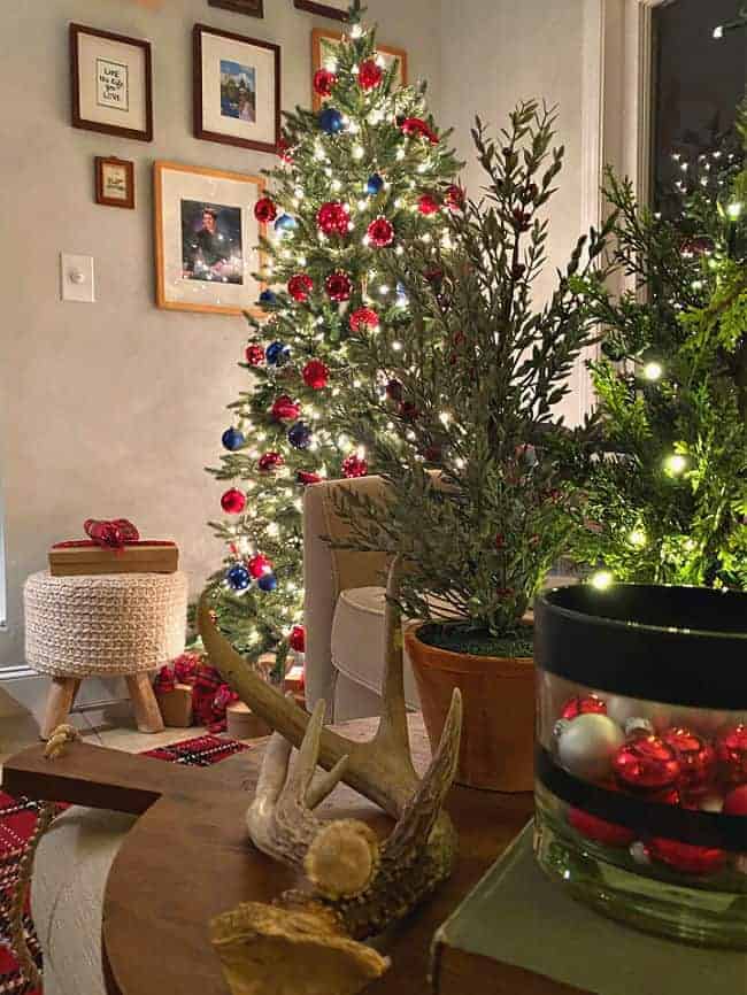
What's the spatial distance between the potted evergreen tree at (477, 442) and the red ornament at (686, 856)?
45 centimetres
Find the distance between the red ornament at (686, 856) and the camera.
97 centimetres
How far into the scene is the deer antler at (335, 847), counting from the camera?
98 centimetres
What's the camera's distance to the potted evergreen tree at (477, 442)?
127 centimetres
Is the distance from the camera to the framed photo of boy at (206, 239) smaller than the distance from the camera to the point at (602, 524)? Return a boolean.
false
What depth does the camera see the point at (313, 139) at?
369 centimetres
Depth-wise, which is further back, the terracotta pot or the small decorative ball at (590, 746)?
the terracotta pot
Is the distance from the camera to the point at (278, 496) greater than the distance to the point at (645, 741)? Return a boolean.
true
